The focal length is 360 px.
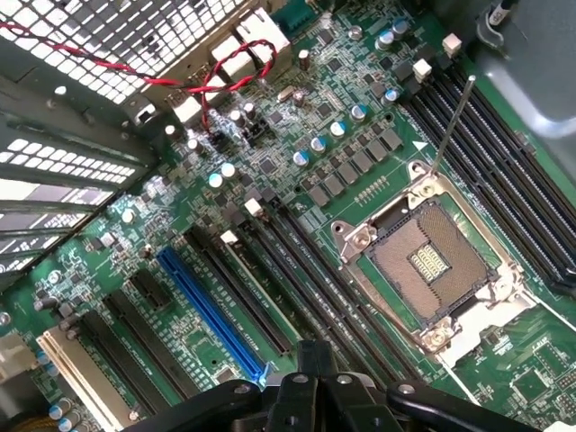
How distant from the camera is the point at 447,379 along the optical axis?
202mm

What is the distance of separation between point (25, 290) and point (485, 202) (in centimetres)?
27.6

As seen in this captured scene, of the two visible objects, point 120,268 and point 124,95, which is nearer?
point 124,95

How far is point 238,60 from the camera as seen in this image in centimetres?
17.8

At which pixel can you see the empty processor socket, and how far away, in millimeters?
(431, 261), 203 millimeters

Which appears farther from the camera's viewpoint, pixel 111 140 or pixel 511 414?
pixel 511 414

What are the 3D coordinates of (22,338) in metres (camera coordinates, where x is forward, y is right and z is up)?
(0.213, -0.161, -0.072)

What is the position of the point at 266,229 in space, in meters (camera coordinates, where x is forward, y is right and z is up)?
(0.204, -0.012, -0.005)

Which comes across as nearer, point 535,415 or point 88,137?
point 88,137

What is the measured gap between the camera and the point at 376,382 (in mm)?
200

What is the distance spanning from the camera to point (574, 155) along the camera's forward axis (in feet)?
0.616

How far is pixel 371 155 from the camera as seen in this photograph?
0.200 m

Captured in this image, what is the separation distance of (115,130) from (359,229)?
14.0 cm

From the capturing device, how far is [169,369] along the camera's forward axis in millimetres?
207

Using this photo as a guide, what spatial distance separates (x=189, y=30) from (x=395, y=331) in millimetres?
190

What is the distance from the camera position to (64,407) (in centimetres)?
20.7

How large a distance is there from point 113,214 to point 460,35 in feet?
0.736

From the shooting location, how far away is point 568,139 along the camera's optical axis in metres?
0.185
